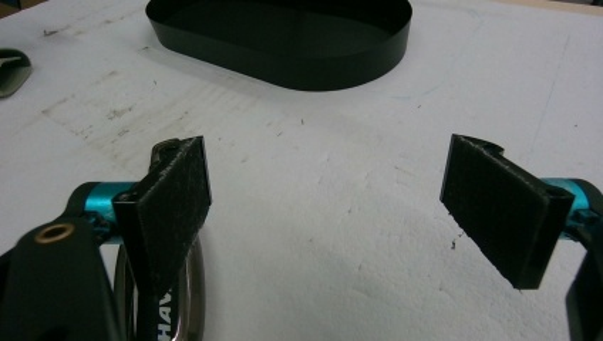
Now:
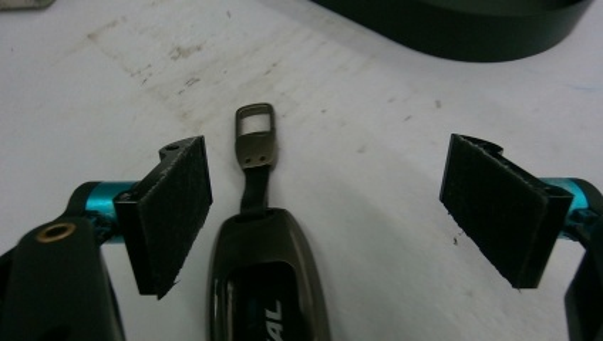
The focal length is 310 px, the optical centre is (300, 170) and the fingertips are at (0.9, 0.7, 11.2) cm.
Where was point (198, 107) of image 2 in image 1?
[126, 149]
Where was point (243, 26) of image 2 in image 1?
[165, 89]
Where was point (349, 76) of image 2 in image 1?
[240, 112]
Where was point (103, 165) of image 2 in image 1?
[48, 200]
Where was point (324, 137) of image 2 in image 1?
[218, 155]
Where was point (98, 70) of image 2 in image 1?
[49, 135]
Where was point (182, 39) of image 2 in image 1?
[118, 104]
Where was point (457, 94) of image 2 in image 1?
[316, 113]
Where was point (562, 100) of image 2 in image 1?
[389, 106]
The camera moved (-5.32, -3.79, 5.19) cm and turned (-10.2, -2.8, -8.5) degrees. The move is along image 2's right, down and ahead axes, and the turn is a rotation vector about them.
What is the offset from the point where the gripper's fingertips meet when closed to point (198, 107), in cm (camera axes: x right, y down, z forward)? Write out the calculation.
In image 1: (126, 149)
Lens distortion: small
With the camera's turn undone = (126, 149) rotated by (10.2, 2.8, 8.5) degrees = (149, 69)
Shift in x = 149 - 198 = -49 px
Pixels from centre = 149 - 300 = -151 px
Depth = (focal length * move right - pixels from centre * move ahead) / shift = (310 * (-5.32) - (-151) * 5.19) / (-49) = (-1649.2 - (-783.69)) / (-49) = -865.51 / (-49) = 17.7 cm
Right of the camera = (x - centre x) * depth / focal length = (198 - 300) * 17.7 / 310 = -5.8 cm
Down from the camera = (y - centre y) * depth / focal length = (107 - 170) * 17.7 / 310 = -3.6 cm
From the fingertips = (right, down, depth) - fingertips = (-5.8, -3.6, 17.7) - (0.9, 0.7, 11.2) = (-6.7, -4.3, 6.5) cm
Is that point where the fingertips would close? no
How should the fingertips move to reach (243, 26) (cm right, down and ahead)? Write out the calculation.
In image 1: (165, 89)
Lens distortion: small
With the camera's turn undone = (165, 89) rotated by (10.2, 2.8, 8.5) degrees = (192, 9)
Shift in x = 192 - 243 = -51 px
Pixels from centre = 192 - 300 = -108 px
Depth = (focal length * move right - pixels from centre * move ahead) / shift = (310 * (-5.32) - (-108) * 5.19) / (-51) = (-1649.2 - (-560.52)) / (-51) = -1088.68 / (-51) = 21.3 cm
Right of the camera = (x - centre x) * depth / focal length = (243 - 300) * 21.3 / 310 = -3.9 cm
Down from the camera = (y - centre y) * depth / focal length = (26 - 170) * 21.3 / 310 = -9.9 cm
From the fingertips = (right, down, depth) - fingertips = (-3.9, -9.9, 21.3) - (0.9, 0.7, 11.2) = (-4.8, -10.6, 10.1) cm
Is that point where the fingertips would close? no
